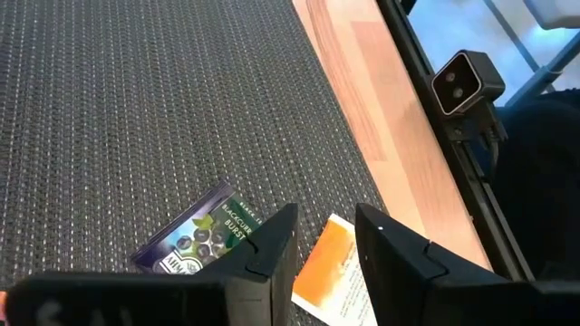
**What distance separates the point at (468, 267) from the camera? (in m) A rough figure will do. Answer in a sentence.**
From the lens, the point at (468, 267) is about 0.06 m away.

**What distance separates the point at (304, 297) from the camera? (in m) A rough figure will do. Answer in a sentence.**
From the lens, the point at (304, 297) is about 0.19 m away.

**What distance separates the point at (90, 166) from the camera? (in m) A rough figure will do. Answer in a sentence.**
From the lens, the point at (90, 166) is about 0.20 m away.

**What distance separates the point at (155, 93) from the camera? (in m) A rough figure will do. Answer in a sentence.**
From the lens, the point at (155, 93) is about 0.24 m away.

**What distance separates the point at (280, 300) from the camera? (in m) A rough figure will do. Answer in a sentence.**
From the lens, the point at (280, 300) is about 0.07 m away.

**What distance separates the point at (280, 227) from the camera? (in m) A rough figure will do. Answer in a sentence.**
From the lens, the point at (280, 227) is about 0.08 m away.

